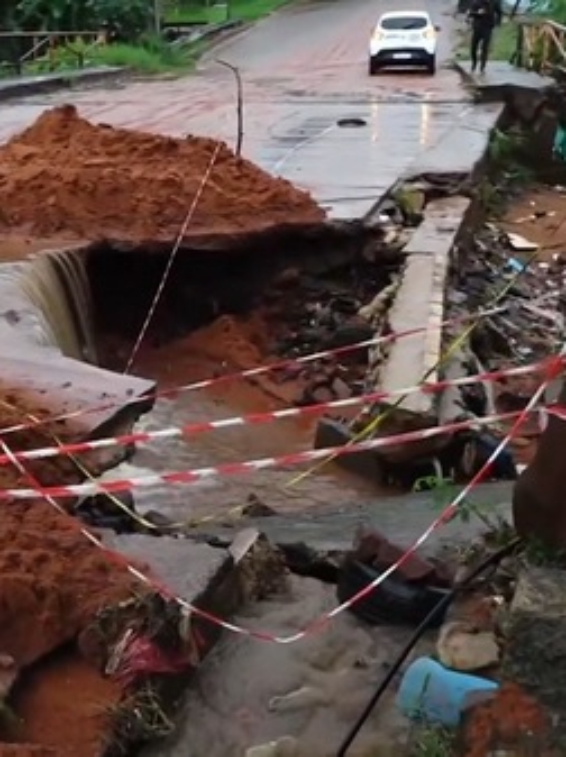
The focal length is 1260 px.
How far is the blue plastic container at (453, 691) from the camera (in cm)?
368.8
